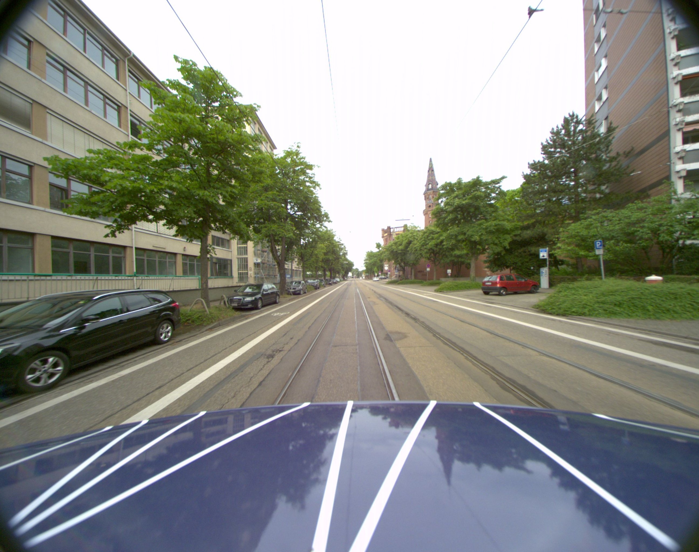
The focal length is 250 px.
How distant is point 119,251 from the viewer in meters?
22.1

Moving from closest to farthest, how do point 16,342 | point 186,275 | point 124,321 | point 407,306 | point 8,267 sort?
point 16,342, point 124,321, point 407,306, point 8,267, point 186,275

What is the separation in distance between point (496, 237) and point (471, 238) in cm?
275

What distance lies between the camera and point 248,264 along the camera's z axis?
38227mm

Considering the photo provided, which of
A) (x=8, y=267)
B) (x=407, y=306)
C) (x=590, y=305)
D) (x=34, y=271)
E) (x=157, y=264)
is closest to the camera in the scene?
(x=590, y=305)

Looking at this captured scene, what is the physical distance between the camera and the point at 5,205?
13.4 meters

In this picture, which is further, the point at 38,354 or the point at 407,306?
the point at 407,306

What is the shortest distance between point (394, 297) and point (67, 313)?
1587cm

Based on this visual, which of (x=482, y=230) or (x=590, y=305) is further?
(x=482, y=230)

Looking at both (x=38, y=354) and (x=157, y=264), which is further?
(x=157, y=264)

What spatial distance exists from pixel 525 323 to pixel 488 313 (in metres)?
2.14

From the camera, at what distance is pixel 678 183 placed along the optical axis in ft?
47.0

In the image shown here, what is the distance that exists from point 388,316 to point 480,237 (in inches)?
575

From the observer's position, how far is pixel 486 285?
16.6 metres

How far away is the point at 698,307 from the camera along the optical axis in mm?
7270

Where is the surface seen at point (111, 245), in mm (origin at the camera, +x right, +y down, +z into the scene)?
(-18961, -2587, 19441)

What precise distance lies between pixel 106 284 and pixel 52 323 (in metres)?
18.0

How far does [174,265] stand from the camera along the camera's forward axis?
26538 mm

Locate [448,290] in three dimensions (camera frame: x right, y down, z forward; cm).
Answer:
(841, 103, 2120)

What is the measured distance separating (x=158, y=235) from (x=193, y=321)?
2080 centimetres

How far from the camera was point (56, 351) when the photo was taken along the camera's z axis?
4.11m

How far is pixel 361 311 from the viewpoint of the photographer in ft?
37.7

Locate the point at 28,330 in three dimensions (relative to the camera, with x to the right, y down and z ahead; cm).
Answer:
(-570, 92, 434)
